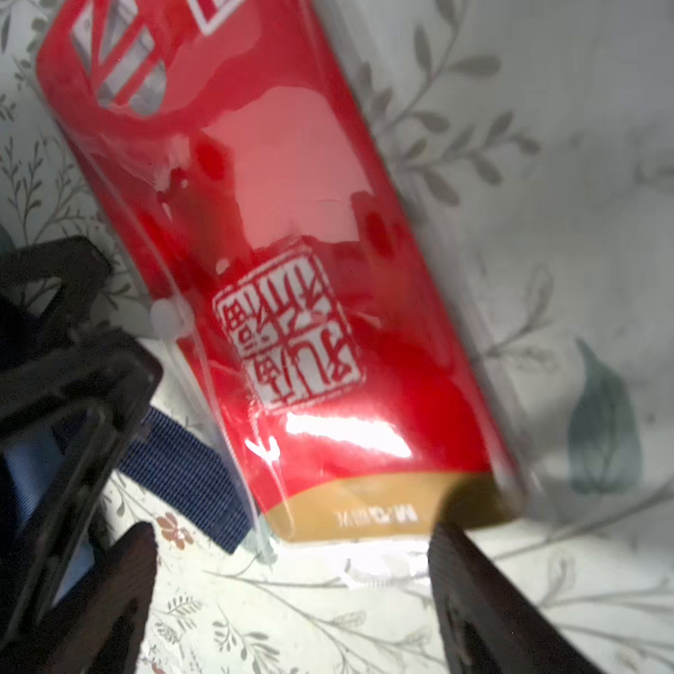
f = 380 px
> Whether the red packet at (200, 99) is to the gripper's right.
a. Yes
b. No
b
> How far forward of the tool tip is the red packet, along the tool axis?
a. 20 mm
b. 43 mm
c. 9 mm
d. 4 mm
b
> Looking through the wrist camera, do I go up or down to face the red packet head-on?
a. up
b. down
a
